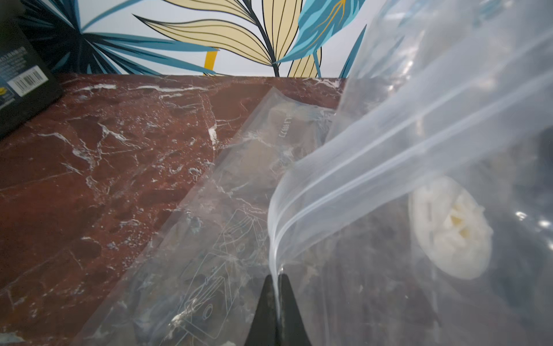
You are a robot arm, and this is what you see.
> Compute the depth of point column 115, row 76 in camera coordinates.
13.8 inches from the camera.
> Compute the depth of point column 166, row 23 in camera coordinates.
13.4 inches from the camera.
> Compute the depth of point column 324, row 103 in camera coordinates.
15.6 inches from the camera.
